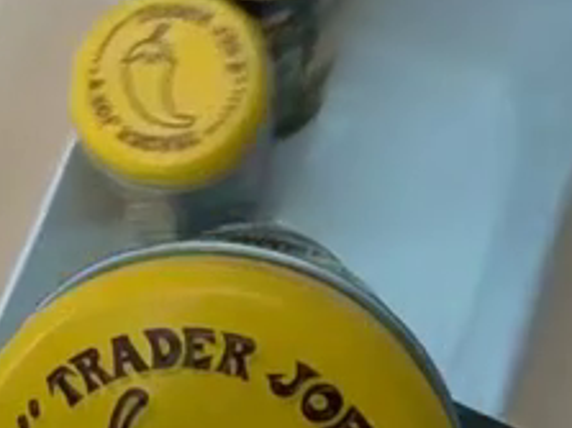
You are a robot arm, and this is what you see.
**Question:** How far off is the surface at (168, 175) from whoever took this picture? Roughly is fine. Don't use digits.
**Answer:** Twenty centimetres.

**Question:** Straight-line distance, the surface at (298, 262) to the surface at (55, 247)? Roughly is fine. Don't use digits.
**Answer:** Seventeen centimetres.

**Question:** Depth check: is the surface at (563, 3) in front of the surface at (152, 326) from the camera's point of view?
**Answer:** No.

